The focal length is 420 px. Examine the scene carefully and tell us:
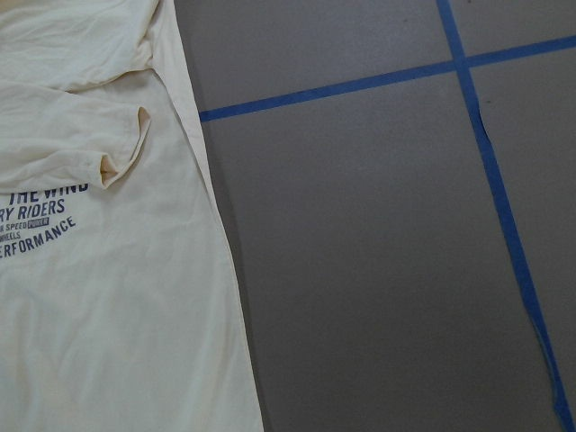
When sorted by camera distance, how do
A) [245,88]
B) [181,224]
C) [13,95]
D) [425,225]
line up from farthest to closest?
1. [13,95]
2. [245,88]
3. [181,224]
4. [425,225]

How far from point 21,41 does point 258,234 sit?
1.049 feet

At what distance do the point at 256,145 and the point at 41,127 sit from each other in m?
0.201

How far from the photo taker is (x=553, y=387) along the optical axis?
10.48 inches

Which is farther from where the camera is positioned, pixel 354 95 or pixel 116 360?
pixel 354 95

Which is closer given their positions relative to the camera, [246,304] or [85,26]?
[246,304]

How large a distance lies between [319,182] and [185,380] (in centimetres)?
17.7

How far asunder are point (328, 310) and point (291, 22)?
0.252m

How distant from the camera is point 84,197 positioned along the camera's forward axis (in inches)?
13.77

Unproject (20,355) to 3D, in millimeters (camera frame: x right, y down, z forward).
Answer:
(-204, 107, 315)

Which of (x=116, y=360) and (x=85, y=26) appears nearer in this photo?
(x=116, y=360)

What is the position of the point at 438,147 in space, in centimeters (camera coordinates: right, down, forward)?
(11.5, -5.2, 32.0)

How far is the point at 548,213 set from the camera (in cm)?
29.5

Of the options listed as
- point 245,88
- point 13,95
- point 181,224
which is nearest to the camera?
point 181,224

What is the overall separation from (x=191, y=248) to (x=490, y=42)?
0.292 meters

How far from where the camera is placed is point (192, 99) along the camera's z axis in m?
0.363

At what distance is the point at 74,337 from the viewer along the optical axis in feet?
1.030

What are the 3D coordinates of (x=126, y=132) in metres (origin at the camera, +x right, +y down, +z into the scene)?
(-0.139, -0.070, 0.357)

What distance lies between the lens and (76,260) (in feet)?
1.093

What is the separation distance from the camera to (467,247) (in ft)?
0.974

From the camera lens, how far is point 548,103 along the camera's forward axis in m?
0.316

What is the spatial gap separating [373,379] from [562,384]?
119mm

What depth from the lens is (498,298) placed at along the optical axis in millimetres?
285
